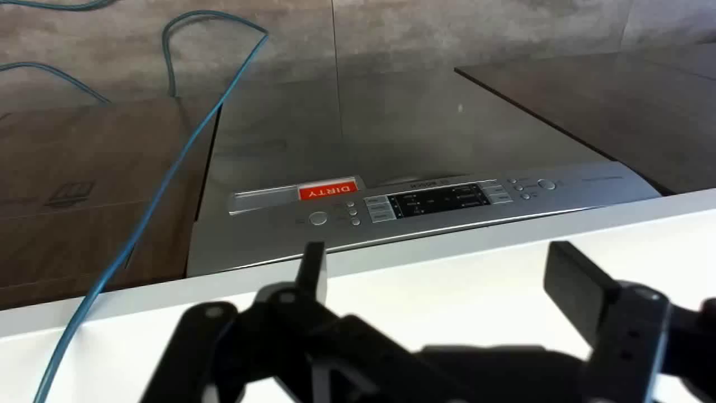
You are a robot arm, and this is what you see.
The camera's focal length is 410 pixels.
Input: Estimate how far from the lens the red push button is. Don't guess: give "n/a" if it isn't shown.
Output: n/a
Input: Is a dishwasher visible? True or false?
Output: true
Input: Locate a dark display and estimate the distance from the camera (mm). Don't guess: give "n/a" if it isn't shown.
Output: (438, 200), 505 mm
Input: For this photo, is the point at (502, 361) or the point at (498, 72) closer to the camera?
Output: That's the point at (502, 361).
